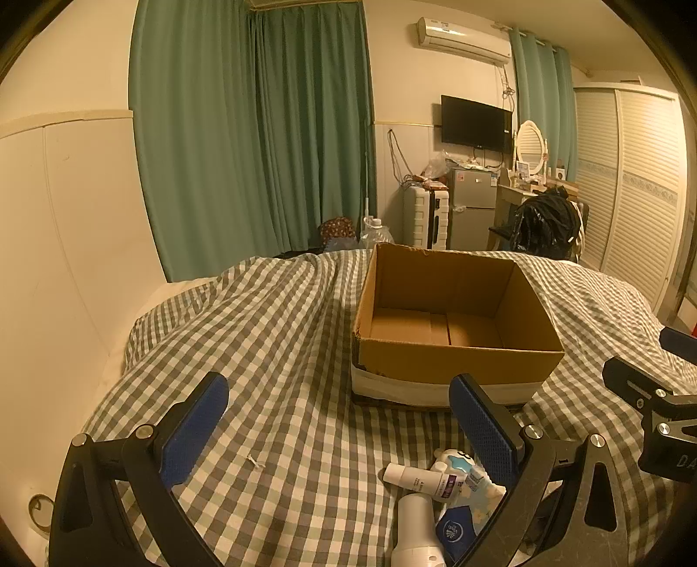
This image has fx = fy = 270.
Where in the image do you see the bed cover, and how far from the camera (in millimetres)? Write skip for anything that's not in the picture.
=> (270, 332), 294 millimeters
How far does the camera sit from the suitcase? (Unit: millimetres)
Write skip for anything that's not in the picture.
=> 1854 millimeters.
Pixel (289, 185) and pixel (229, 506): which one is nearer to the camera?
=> Pixel (229, 506).
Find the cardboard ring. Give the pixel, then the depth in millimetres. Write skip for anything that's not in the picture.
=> skip
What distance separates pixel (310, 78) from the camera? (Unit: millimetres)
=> 1636 millimeters.
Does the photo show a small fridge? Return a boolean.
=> True
